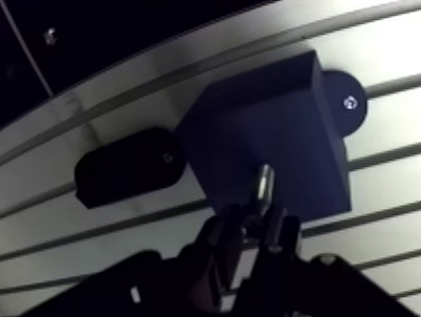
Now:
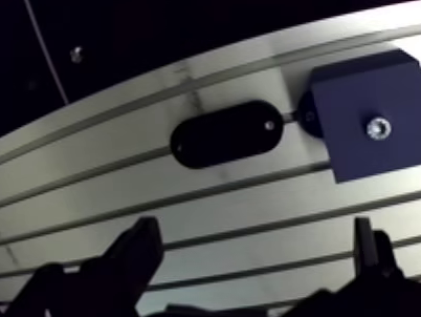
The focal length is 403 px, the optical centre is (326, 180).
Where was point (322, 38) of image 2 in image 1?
[213, 47]
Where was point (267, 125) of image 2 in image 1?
[165, 157]
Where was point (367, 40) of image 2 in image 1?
[274, 42]
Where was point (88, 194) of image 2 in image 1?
[20, 227]
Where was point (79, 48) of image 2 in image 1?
[52, 30]
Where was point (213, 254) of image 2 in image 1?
hidden
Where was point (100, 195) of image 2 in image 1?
[30, 228]
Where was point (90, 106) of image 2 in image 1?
out of view
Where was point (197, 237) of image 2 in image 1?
hidden
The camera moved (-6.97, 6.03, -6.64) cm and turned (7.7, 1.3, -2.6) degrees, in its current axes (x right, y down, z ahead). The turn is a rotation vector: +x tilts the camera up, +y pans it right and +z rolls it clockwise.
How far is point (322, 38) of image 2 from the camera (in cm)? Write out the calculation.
Match in image 1: (213, 47)
Lens distortion: too large to triangulate
Depth: about 31.0 cm
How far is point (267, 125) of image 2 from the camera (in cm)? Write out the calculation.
Match in image 1: (165, 157)
Lens distortion: too large to triangulate
Depth: about 33.1 cm
